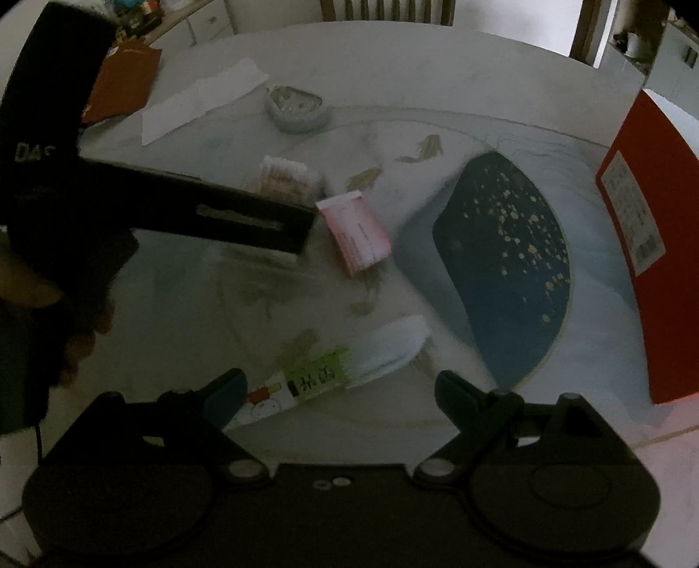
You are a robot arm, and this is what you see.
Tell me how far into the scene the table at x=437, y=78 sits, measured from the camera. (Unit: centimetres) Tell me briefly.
From where the picture was taken, the table at x=437, y=78 is about 29.1 centimetres away.

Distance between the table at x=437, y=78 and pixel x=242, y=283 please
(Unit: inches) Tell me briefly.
distance from the table at x=437, y=78 to pixel x=242, y=283 is roughly 11.9 inches

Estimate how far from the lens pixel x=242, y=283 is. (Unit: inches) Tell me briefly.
The estimated depth of pixel x=242, y=283 from the camera is 8.0 inches.

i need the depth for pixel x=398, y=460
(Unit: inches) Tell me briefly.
Pixel x=398, y=460 appears at a camera distance of 5.9 inches.

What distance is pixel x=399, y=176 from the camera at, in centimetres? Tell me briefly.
Pixel x=399, y=176 sits 23.0 centimetres from the camera.

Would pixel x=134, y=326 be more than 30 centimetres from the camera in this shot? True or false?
false

